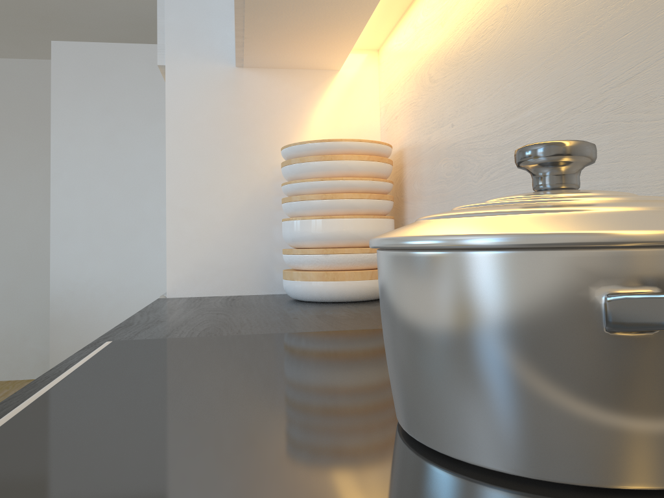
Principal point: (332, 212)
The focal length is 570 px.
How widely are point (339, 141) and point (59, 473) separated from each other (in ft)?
3.22

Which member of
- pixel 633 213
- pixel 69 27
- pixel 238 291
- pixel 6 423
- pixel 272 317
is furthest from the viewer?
pixel 69 27

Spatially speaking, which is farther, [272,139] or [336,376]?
[272,139]

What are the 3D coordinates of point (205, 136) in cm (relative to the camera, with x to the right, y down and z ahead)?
(-33, -20, 150)

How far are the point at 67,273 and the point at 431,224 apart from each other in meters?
3.68

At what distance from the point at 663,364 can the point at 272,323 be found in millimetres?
735

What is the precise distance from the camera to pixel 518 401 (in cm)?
29

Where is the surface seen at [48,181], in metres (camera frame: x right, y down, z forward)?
(-2.41, -0.27, 4.88)

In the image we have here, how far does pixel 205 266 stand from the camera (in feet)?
4.85

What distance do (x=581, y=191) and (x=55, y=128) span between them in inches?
150

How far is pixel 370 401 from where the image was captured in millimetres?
459

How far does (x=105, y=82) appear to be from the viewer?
12.1ft

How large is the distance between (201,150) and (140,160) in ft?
7.81

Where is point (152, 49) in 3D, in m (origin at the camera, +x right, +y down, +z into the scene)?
(-1.17, -1.06, 3.74)

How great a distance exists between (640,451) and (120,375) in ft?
1.53

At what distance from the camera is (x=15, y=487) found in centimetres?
31

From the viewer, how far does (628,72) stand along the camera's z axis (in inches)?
22.5

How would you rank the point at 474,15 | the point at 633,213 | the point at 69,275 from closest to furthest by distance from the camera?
the point at 633,213, the point at 474,15, the point at 69,275

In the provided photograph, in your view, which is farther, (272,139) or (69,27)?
(69,27)

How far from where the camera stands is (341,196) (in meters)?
1.24

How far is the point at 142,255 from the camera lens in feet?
12.0

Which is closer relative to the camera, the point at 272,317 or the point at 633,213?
the point at 633,213

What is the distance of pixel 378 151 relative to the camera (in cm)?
129
